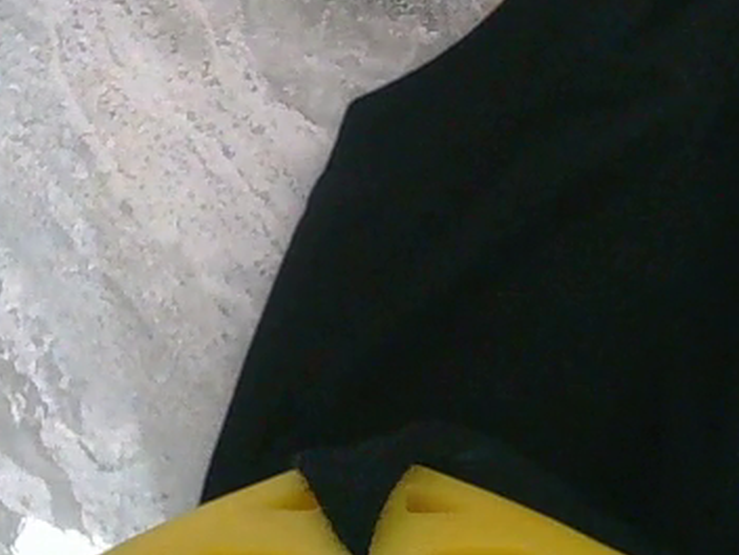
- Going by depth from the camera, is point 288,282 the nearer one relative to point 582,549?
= no
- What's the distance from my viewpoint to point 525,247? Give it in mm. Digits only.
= 230
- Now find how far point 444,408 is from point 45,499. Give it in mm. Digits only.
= 116
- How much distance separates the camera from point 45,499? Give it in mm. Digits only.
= 237
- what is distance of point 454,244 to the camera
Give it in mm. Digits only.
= 230
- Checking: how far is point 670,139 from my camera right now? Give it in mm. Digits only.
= 228
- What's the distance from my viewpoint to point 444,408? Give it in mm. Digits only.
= 232
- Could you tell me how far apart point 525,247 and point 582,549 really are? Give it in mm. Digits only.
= 164
